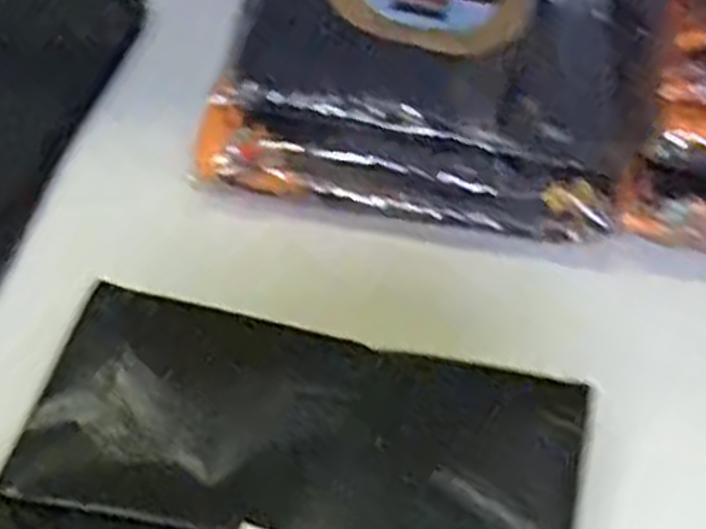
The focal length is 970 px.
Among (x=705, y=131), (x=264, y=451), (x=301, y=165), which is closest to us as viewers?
(x=264, y=451)

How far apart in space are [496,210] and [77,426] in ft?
0.922

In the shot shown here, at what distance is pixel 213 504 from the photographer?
1.523 ft

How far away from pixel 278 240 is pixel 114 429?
6.73 inches

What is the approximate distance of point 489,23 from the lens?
2.156 ft

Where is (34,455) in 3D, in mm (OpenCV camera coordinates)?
(-159, 96, 485)

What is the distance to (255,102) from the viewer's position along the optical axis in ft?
1.929

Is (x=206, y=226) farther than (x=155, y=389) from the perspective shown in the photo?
Yes

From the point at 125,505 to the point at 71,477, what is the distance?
32mm

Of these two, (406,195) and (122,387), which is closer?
(122,387)

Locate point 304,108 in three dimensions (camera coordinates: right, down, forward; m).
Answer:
(-0.030, -0.095, 0.587)

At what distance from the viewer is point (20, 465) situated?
1.584ft

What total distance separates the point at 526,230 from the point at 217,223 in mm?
192

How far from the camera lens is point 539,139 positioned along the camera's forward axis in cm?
60.1

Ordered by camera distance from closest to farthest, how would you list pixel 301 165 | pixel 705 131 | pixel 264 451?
pixel 264 451 → pixel 705 131 → pixel 301 165

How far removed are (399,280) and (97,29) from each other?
0.308 m

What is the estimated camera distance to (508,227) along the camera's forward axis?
23.84 inches

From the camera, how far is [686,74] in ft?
1.712

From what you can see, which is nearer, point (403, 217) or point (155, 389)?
point (155, 389)

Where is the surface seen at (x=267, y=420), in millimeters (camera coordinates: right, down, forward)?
(-43, 79, 491)

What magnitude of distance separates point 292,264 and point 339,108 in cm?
10.1

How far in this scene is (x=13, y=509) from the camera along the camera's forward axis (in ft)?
1.543

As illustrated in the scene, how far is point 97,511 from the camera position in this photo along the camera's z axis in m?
0.463
